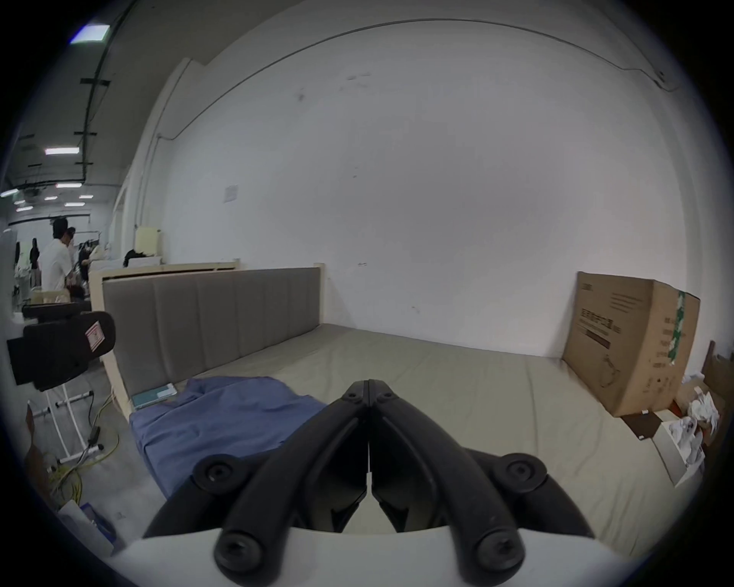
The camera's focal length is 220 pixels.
**Where along the depth axis is pixel (374, 341), counting from the camera? Answer in a sentence.**
From where the picture was taken, pixel (374, 341) is about 1.09 metres away.

**What's the 3D distance pixel (484, 306) to pixel (307, 329)? Answer in a sentence.**
The direct distance between pixel (484, 306) and pixel (307, 329) works out to 0.98 metres.

**Depth estimate for pixel (484, 306), please. Answer in a sentence.**
In camera coordinates, pixel (484, 306) has a depth of 1.03 metres.

**Is pixel (307, 329) set back farther from the camera than pixel (266, 255)? Yes or no?**
no

